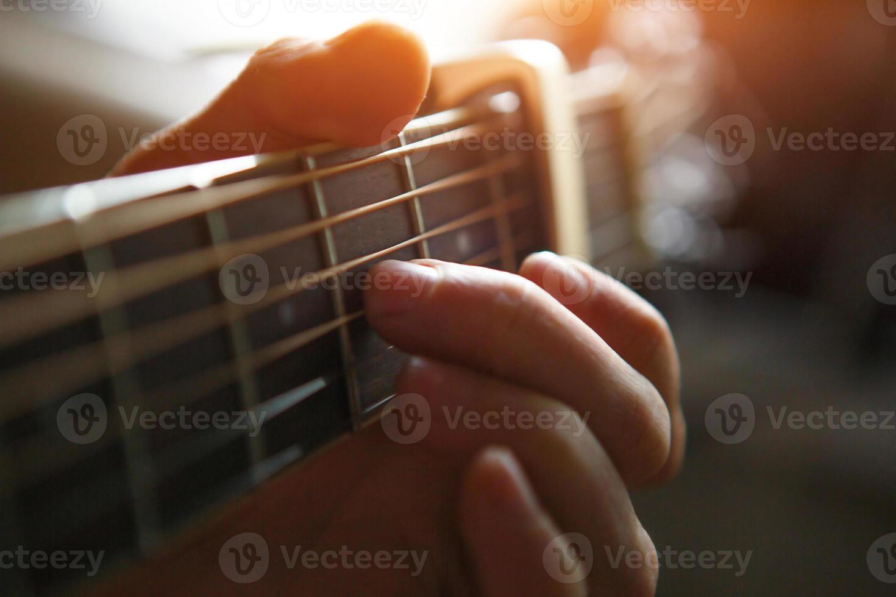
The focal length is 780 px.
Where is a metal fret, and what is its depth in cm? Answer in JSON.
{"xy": [129, 402], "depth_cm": 11.0}
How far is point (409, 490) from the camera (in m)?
0.14
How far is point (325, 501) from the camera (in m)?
0.14
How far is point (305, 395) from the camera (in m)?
0.13
